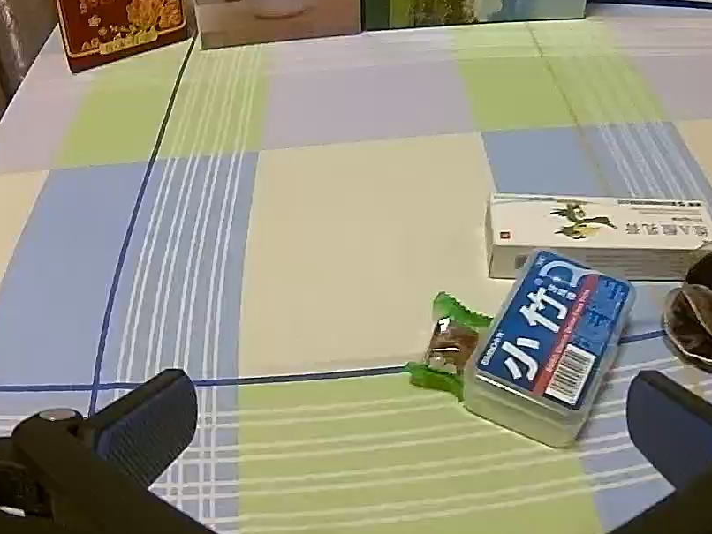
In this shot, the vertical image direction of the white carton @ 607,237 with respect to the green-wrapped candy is up.
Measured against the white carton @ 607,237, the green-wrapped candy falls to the left in the image.
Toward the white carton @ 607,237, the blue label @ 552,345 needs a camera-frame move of 4.0 cm right, 4.5 cm up and 5.3 cm forward.
